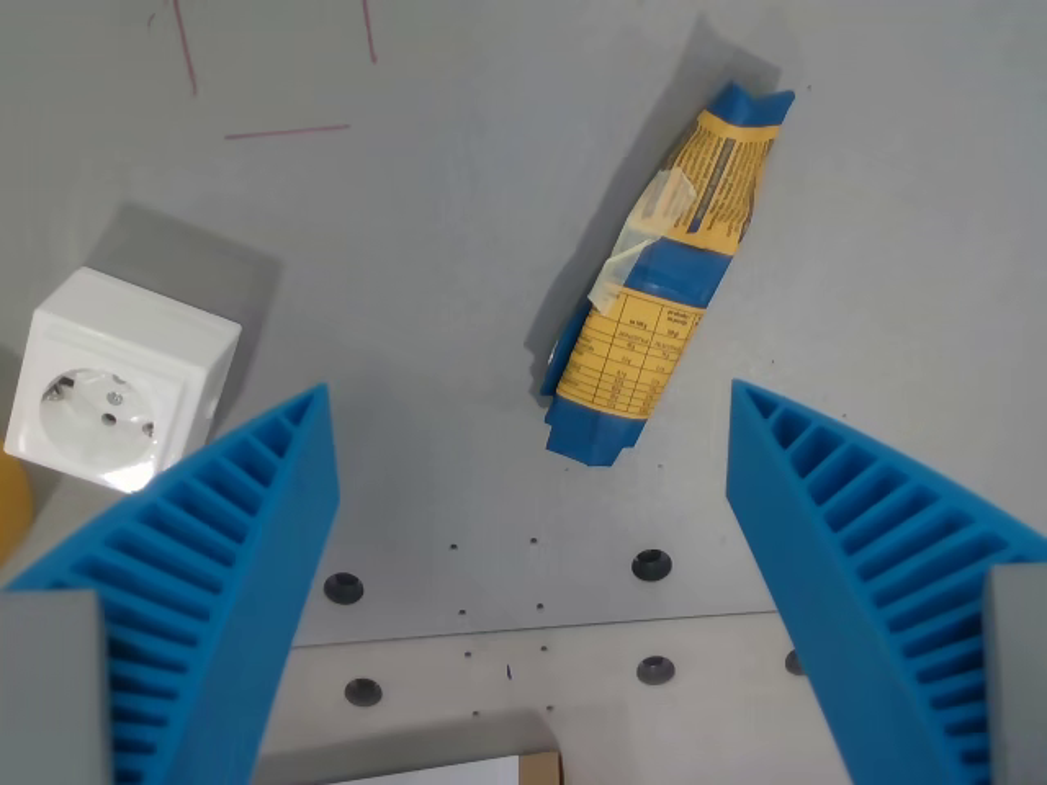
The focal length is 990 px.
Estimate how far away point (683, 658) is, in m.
0.47
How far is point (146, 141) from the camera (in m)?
0.36
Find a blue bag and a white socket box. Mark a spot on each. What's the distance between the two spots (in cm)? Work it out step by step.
Blue bag: at (668, 275), depth ≈ 36.2 cm
White socket box: at (116, 380), depth ≈ 36.6 cm
Difference across the image ≈ 20.5 cm
Depth difference = 36.6 − 36.2 = 0.4 cm
Straight-line distance = √(difference across the image² + depth difference²) = √(20.5² + 0.4²) = 20.5 cm
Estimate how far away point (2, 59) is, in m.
0.35
